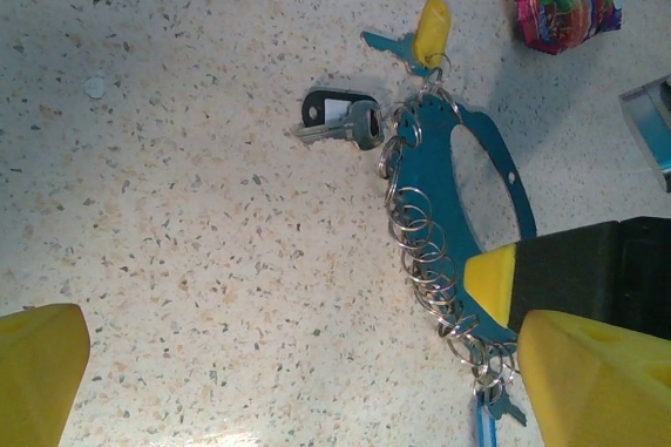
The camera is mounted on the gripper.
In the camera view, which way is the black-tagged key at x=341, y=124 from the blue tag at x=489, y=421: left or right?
left
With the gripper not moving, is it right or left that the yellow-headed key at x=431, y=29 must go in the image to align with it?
left
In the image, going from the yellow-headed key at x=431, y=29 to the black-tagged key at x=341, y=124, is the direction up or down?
down
